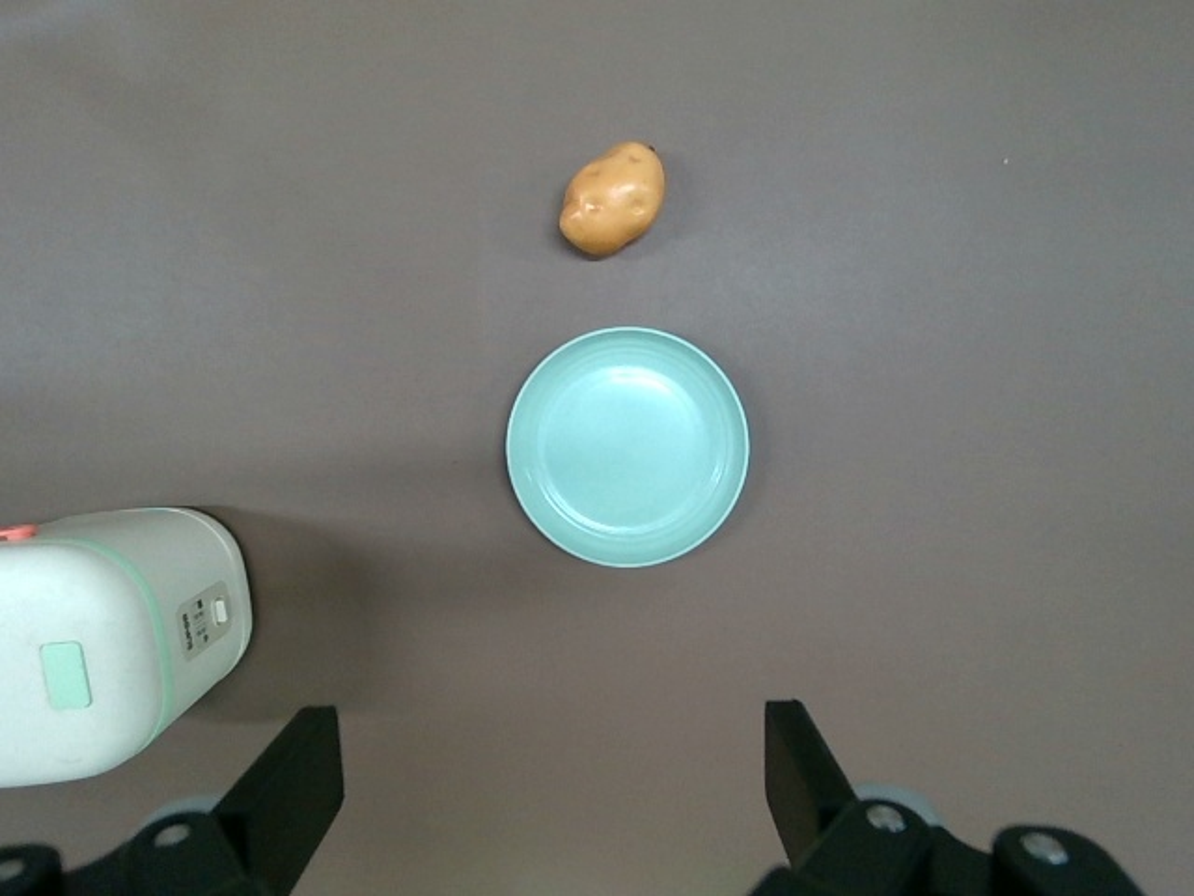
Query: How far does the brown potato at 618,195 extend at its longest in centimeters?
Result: 9.1 centimeters
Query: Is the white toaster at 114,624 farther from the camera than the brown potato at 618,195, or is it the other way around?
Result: the brown potato
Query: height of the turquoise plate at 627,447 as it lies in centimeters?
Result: 1.8 centimeters
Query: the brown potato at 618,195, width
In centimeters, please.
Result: 6.4 centimeters
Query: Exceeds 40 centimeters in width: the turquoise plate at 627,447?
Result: no
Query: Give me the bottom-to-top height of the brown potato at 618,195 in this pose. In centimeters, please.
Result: 5.3 centimeters
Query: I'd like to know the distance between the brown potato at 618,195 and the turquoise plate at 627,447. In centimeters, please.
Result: 20.0 centimeters
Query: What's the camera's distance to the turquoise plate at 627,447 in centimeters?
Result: 60.3 centimeters
